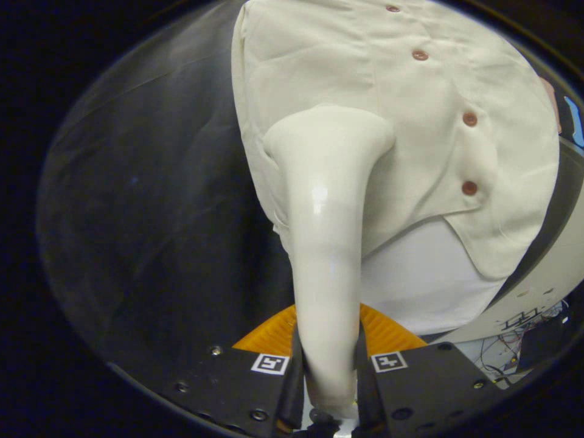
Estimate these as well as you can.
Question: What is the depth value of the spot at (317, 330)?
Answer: 0.085 meters

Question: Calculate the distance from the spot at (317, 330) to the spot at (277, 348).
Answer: 0.025 meters

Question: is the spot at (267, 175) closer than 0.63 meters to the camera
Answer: Yes

